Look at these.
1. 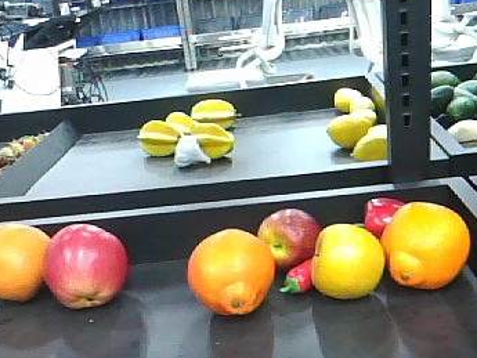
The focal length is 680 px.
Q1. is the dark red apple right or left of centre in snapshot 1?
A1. left

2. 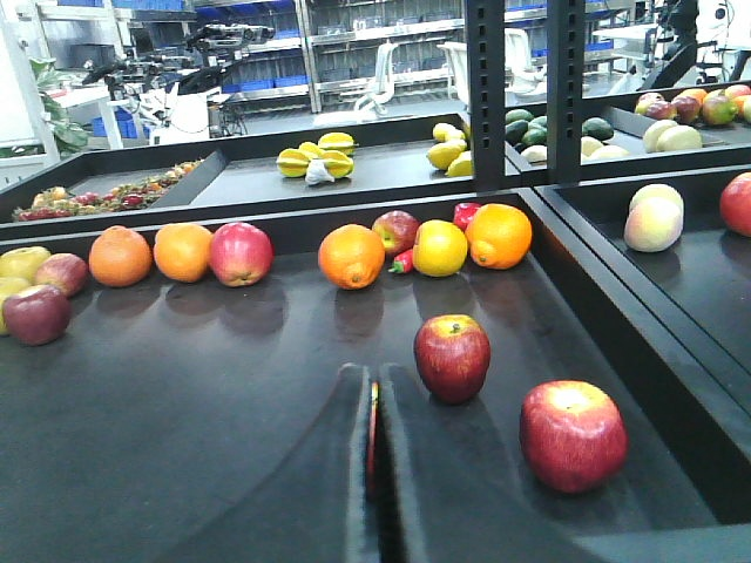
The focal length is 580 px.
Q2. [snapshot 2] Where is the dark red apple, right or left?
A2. left

